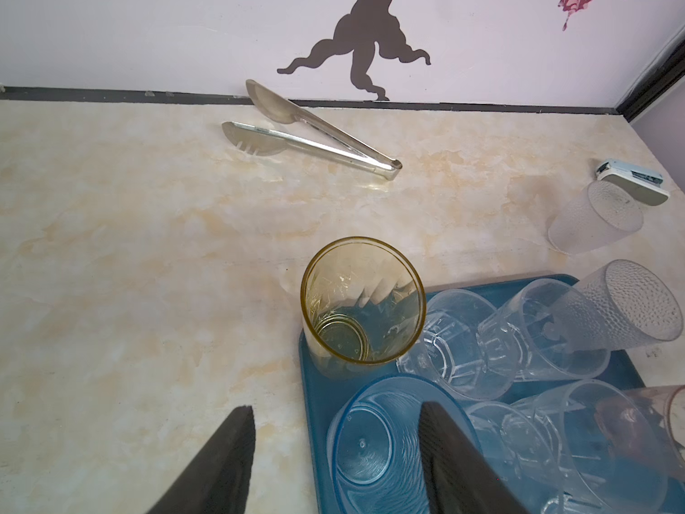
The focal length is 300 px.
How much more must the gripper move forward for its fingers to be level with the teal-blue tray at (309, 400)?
About 13.6 cm
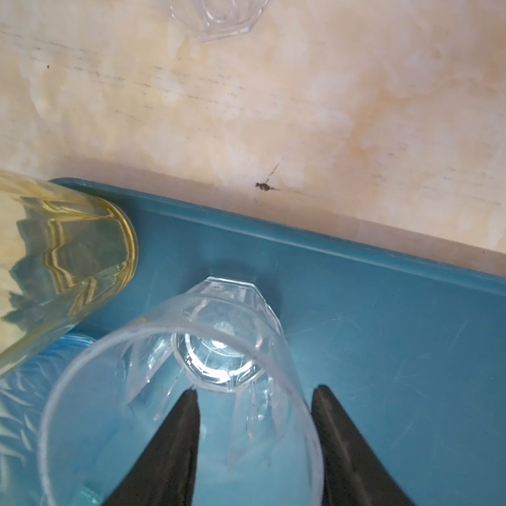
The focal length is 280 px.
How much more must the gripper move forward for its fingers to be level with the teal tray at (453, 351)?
About 6.0 cm
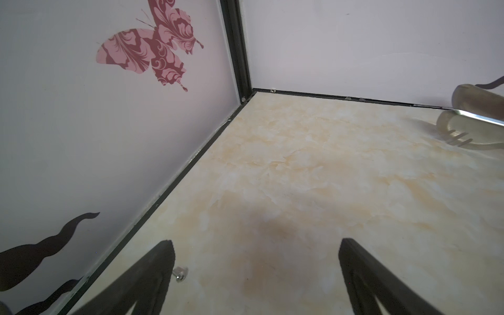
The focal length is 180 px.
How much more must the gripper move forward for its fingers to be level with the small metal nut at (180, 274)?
About 4.8 cm
